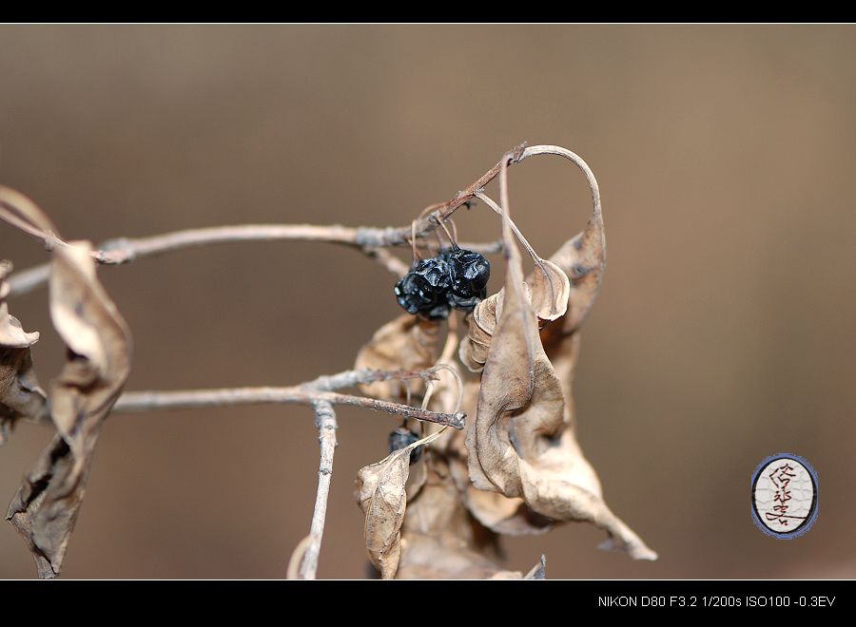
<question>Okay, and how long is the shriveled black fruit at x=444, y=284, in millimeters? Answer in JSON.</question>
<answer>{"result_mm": 12}</answer>
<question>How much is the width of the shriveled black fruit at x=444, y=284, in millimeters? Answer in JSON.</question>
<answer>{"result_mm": 7}</answer>
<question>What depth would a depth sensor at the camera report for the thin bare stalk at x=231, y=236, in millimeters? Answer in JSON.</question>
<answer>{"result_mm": 129}</answer>
